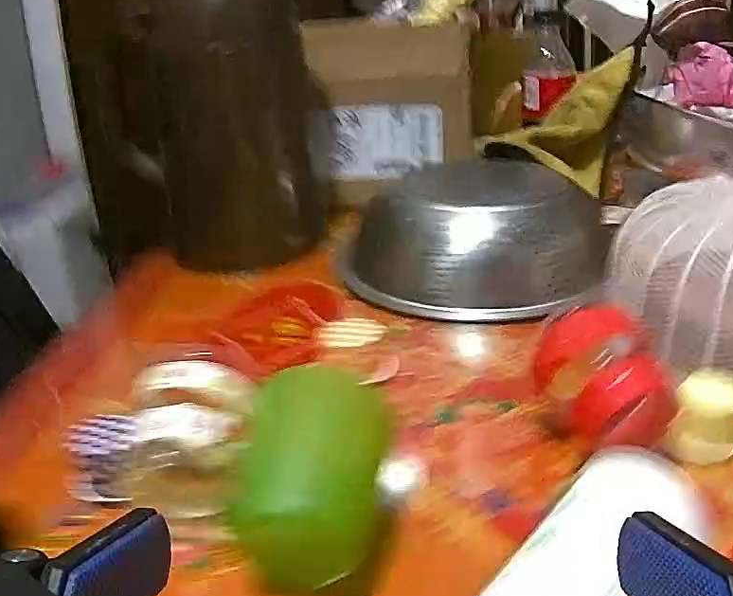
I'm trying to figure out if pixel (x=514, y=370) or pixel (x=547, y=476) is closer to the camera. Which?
pixel (x=547, y=476)
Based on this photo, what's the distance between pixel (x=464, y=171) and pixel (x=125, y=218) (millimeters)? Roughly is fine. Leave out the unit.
888
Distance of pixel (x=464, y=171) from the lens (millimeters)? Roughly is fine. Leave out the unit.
598
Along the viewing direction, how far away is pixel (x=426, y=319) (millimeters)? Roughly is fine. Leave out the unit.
508
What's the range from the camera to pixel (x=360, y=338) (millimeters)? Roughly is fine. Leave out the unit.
430
